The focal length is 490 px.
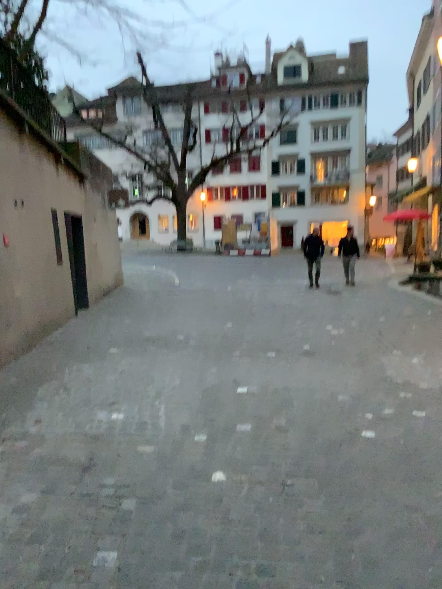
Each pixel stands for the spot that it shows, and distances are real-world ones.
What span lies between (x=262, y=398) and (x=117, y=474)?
5.30 ft

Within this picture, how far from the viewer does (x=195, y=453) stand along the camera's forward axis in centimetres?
306

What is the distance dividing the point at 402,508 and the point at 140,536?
129 cm

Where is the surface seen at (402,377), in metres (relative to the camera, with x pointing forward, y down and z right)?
(4.54, 0.83, 1.70)

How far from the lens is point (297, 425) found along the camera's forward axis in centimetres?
350

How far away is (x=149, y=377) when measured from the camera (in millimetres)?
4664

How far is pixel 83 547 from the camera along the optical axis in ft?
7.03

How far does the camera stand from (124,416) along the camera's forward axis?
144 inches

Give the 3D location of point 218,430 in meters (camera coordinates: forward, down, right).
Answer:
(3.42, 1.00, -0.01)

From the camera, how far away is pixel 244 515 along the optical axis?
239 centimetres

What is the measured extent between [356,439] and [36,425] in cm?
223

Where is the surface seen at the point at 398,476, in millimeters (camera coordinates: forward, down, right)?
(2752, 1059, 1003)

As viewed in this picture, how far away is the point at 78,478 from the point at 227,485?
837 mm

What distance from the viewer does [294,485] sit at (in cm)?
266

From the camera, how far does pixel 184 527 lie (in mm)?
2297

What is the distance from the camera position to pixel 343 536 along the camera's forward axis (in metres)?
2.22
